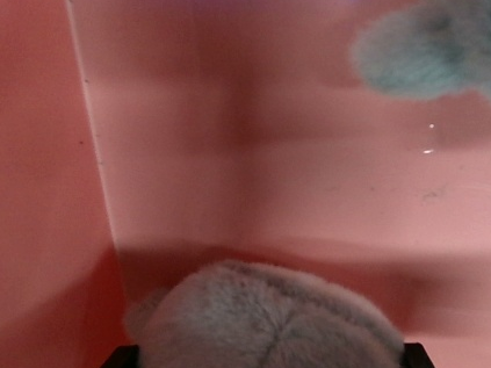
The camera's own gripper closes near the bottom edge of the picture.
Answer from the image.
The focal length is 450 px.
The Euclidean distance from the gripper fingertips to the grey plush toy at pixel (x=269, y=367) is 4.8 centimetres.
